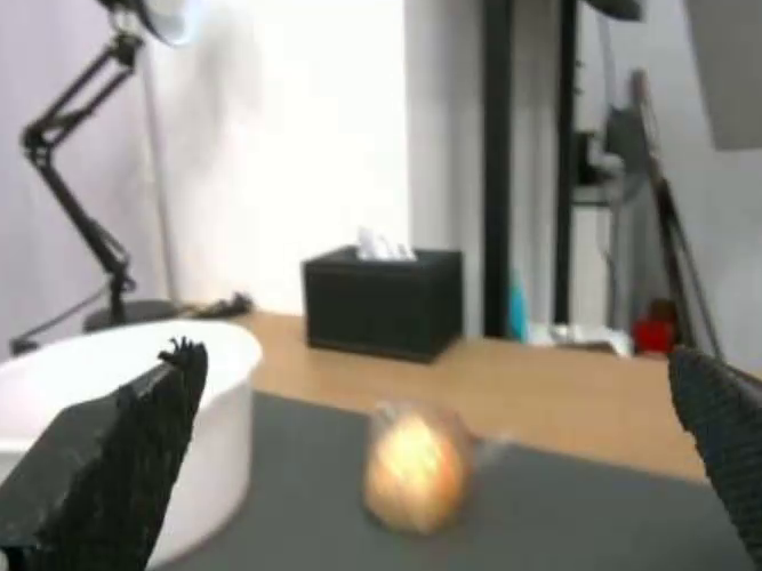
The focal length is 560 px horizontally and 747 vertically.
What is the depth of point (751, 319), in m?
2.700
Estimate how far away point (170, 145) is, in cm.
104.6
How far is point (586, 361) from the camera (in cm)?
71.7
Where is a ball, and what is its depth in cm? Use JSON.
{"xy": [415, 467], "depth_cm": 41.5}
